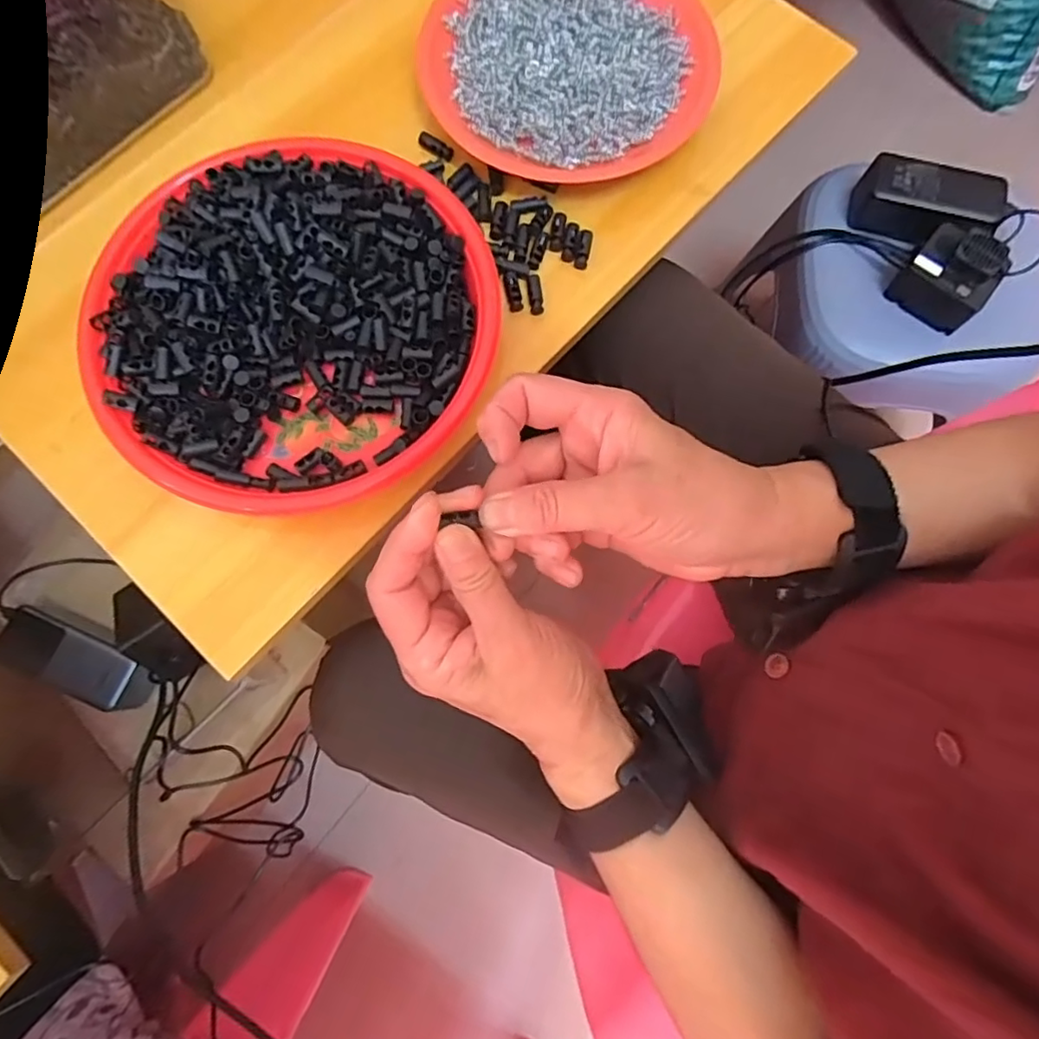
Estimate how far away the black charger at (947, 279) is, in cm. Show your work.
Edges: (984, 230), (919, 320)
Physical span: about 10.8 cm
Span in the image = sqrt((984 - 919)^2 + (320 - 230)^2) = 111 px
Focal length: about 600 px
Depth = focal length * physical span / span in the image = 600 * 10.8 / 111 = 58.4 cm
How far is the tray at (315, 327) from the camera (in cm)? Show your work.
Edges: (77, 327), (500, 327)
Physical span: about 25.4 cm
Span in the image = 500 - 77 = 423 px
Depth = focal length * physical span / span in the image = 600 * 25.4 / 423 = 36.0 cm
